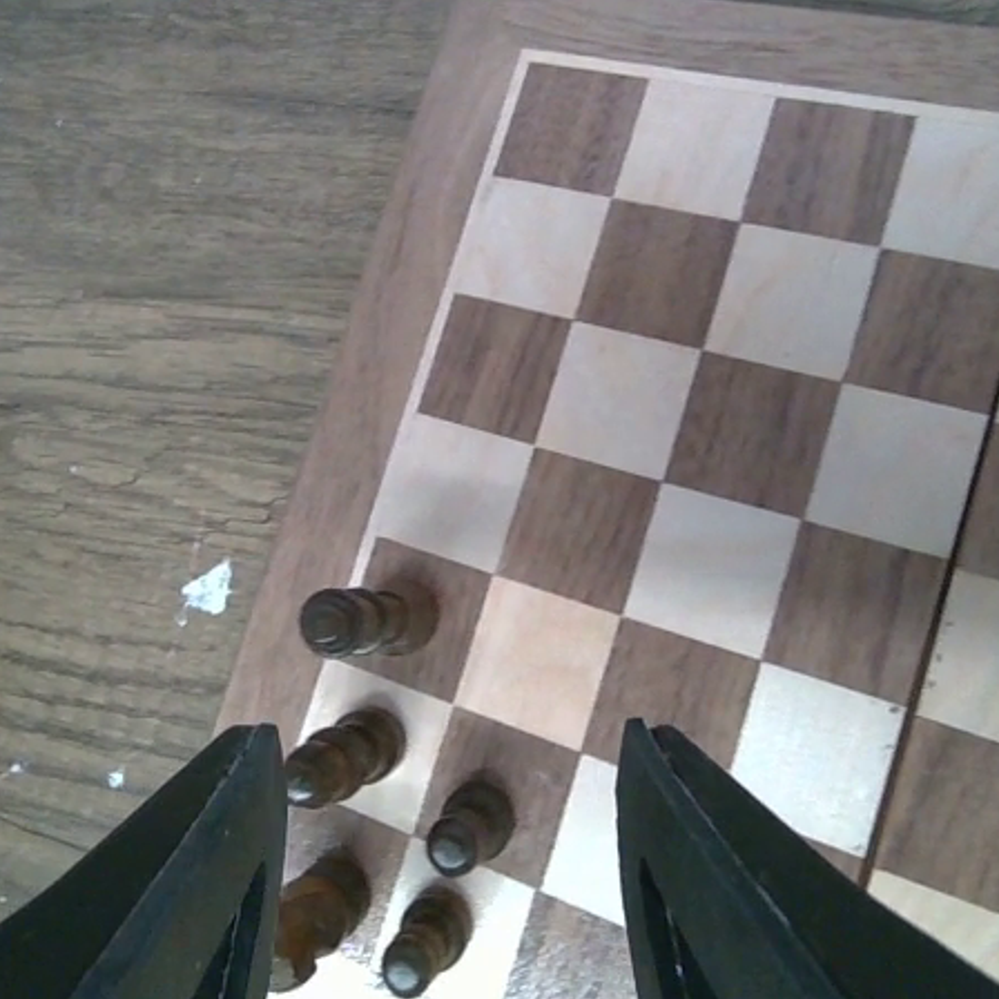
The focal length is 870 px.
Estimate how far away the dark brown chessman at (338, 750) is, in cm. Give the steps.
Actual size ~ 1.3 cm
Edge pixels: (326, 728), (358, 787)
Apparent size = sqrt((358 - 326)**2 + (787 - 728)**2) = 67 px
Depth = focal length * actual size / apparent size = 870 * 1.3 / 67 = 16.9 cm
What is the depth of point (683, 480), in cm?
19.0
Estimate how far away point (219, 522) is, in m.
0.247
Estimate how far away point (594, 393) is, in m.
0.198
